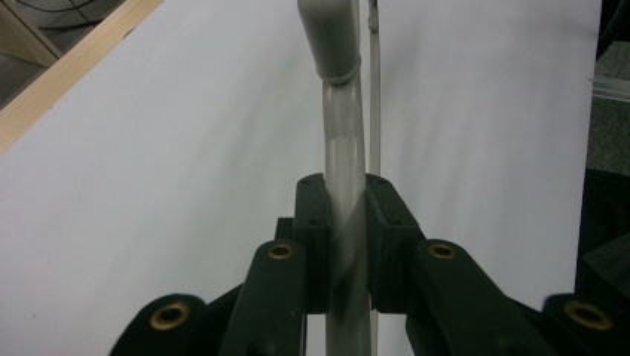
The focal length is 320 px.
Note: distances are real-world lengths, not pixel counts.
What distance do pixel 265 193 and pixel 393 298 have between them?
0.195 metres

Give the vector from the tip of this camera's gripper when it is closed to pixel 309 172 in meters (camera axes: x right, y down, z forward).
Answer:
(-0.014, -0.010, 0.154)

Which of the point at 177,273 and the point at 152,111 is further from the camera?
the point at 152,111

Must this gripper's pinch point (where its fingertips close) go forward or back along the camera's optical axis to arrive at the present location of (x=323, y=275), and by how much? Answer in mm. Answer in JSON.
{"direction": "back", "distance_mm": 36}

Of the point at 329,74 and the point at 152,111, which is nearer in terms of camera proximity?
the point at 329,74

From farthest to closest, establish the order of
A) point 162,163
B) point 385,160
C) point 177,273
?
point 162,163, point 385,160, point 177,273

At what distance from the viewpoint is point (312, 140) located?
28.2 centimetres

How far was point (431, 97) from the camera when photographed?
0.290 metres

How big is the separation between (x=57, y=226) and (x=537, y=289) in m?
0.368

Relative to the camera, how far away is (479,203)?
0.237 metres

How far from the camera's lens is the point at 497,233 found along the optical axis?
0.224 m

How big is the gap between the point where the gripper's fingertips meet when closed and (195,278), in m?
0.169

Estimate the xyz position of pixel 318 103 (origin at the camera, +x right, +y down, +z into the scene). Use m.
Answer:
(0.005, -0.070, 0.303)

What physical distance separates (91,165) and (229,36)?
0.200 meters

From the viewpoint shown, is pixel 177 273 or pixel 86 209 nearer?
pixel 177 273

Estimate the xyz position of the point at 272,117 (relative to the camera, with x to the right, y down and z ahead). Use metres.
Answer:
(-0.038, -0.055, 0.300)

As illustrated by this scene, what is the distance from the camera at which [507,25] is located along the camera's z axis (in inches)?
12.68

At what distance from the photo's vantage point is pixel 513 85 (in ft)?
0.938

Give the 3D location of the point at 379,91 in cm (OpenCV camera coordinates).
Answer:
(6.1, -7.9, 29.6)

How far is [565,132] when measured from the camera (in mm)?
256

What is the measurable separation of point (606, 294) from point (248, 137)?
0.324m

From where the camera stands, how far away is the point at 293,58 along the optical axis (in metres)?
0.336

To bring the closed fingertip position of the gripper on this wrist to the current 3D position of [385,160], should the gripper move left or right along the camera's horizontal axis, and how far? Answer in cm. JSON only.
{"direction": "right", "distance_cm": 4.8}

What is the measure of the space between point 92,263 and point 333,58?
25.8 cm

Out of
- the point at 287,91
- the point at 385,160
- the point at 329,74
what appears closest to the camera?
the point at 329,74

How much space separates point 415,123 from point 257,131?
140mm

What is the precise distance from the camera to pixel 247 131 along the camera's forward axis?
296 millimetres
